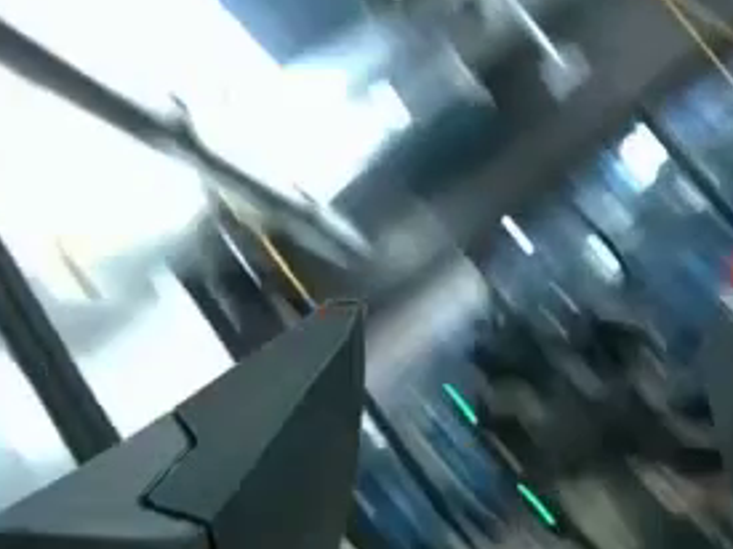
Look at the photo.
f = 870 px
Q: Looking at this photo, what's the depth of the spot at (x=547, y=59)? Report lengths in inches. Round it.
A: 172 in from the camera.
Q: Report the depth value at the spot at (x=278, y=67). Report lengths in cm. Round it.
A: About 362 cm.
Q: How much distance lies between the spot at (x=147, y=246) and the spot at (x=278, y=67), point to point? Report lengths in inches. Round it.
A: approx 44 in
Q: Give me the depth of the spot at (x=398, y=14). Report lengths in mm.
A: About 3793 mm from the camera.
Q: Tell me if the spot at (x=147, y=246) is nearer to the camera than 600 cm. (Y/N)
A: Y.
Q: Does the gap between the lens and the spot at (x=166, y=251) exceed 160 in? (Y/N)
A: N.
